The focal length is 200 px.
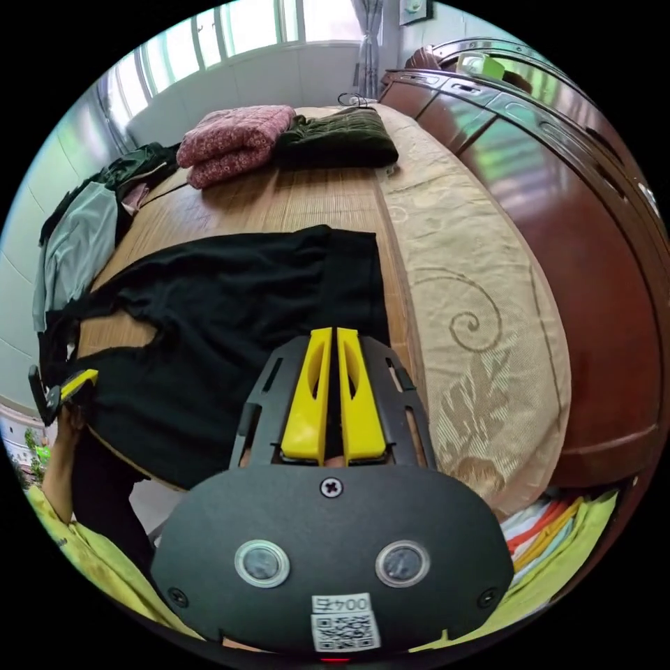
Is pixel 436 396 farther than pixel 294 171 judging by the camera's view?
No

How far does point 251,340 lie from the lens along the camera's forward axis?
0.244m

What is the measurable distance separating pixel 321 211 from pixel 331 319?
26.1cm

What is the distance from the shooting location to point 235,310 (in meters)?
0.270

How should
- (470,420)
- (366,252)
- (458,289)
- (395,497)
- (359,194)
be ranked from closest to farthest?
(395,497)
(470,420)
(458,289)
(366,252)
(359,194)

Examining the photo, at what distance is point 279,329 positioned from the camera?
25.4 centimetres

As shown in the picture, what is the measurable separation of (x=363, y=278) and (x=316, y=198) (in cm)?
25.7

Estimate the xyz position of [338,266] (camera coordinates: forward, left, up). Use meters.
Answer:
(0.297, -0.001, 0.118)

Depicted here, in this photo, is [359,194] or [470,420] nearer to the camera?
[470,420]

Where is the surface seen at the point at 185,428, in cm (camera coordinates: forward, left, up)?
(21.4, 22.0, -12.7)

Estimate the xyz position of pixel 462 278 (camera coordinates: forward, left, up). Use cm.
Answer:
(25.1, -19.0, 9.4)

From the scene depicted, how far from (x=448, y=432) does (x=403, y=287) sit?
217 mm

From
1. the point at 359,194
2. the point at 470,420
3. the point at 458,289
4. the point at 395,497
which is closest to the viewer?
the point at 395,497

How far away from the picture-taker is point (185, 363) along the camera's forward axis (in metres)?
0.245

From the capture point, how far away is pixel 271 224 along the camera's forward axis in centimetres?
35.2

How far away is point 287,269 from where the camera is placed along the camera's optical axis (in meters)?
0.296

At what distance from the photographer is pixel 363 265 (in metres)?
0.299

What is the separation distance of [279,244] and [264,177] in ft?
1.086

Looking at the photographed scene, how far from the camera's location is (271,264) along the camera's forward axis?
0.301 m

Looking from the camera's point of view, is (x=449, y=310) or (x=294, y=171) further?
(x=294, y=171)

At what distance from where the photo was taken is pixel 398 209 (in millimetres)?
343

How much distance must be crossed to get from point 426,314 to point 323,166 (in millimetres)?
498

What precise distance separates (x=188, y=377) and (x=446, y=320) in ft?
1.276
